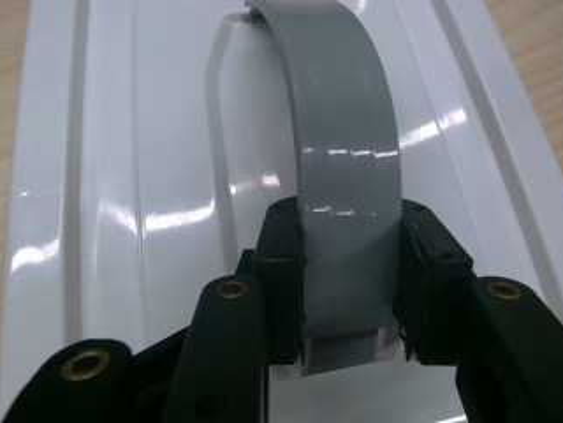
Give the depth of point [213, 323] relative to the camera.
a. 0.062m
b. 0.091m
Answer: a
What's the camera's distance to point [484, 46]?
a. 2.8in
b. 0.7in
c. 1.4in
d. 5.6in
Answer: d
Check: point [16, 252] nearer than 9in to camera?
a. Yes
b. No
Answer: a
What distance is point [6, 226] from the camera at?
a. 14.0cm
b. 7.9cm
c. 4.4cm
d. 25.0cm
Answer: a
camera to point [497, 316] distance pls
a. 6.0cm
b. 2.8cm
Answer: a
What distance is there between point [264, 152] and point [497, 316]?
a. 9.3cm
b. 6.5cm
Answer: a
